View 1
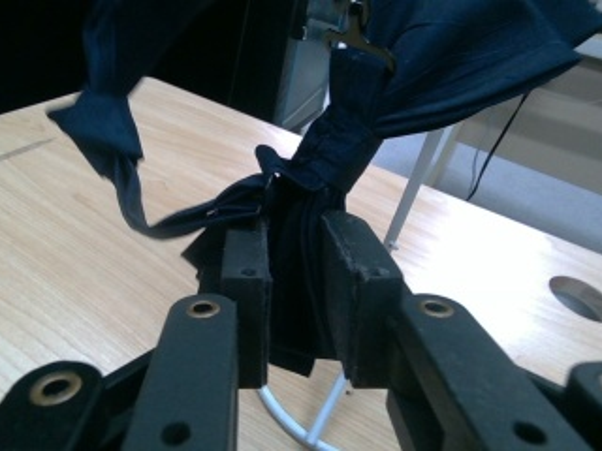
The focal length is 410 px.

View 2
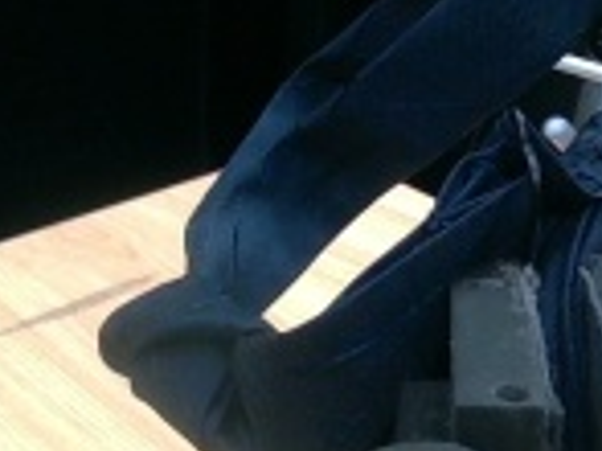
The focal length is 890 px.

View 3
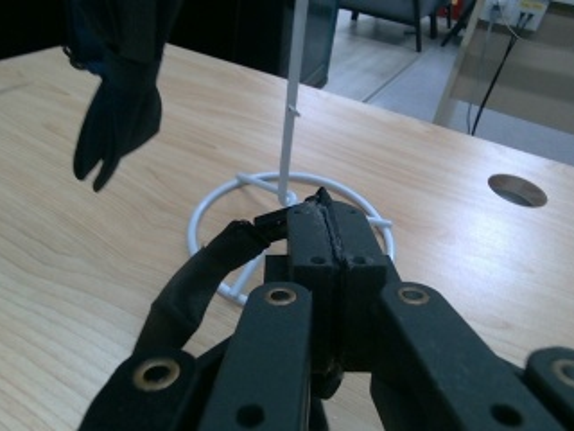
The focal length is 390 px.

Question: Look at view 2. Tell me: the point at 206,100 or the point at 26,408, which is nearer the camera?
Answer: the point at 26,408

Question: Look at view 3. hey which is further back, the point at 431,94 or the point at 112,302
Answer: the point at 431,94

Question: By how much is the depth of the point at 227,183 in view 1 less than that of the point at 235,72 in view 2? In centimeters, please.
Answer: 107.8cm

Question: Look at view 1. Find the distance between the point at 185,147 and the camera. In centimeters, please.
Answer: about 41.1cm

